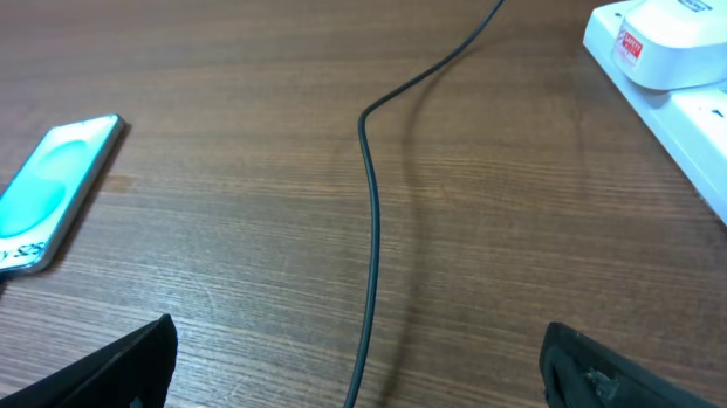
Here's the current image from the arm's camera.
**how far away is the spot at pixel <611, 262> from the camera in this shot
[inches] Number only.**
6.9

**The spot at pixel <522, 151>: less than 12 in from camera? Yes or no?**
yes

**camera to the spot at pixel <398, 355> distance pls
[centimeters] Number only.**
16.4

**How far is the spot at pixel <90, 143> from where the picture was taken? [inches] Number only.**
11.4

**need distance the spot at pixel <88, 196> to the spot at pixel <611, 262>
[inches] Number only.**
12.7

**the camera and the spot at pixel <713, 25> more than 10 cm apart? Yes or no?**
yes

